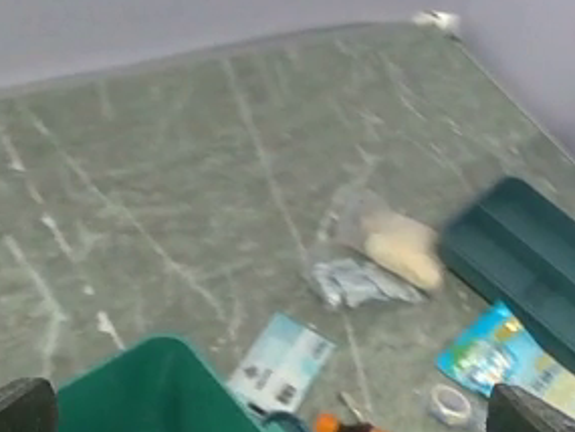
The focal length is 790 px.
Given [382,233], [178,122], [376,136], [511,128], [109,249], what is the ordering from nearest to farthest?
[109,249], [382,233], [178,122], [376,136], [511,128]

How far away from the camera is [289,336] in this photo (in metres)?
0.682

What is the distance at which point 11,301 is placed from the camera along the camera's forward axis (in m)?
0.642

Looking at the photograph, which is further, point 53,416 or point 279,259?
point 279,259

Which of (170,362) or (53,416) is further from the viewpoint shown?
(170,362)

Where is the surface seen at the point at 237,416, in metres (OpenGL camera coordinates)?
(-0.032, -0.127, -0.490)

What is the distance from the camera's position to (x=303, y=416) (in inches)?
24.93

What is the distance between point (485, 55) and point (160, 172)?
1.793 feet

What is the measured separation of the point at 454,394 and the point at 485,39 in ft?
1.982

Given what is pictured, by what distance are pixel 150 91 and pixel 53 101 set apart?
4.02 inches

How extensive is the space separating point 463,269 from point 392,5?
444 mm

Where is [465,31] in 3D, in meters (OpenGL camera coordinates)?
(0.249, 0.256, -1.135)

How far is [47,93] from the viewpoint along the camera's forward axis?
818 millimetres

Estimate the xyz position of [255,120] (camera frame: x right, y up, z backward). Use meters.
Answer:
(-0.034, 0.101, -0.868)

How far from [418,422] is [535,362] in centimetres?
12.3

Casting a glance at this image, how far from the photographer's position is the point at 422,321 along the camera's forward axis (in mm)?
731

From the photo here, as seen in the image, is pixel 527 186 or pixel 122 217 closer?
pixel 122 217

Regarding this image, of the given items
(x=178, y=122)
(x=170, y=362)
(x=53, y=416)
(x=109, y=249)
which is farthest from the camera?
(x=178, y=122)

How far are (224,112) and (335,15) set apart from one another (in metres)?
0.253

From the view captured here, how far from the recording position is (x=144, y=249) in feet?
2.335

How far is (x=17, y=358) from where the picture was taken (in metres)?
0.607

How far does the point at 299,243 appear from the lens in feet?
2.501

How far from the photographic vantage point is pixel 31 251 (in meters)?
0.680
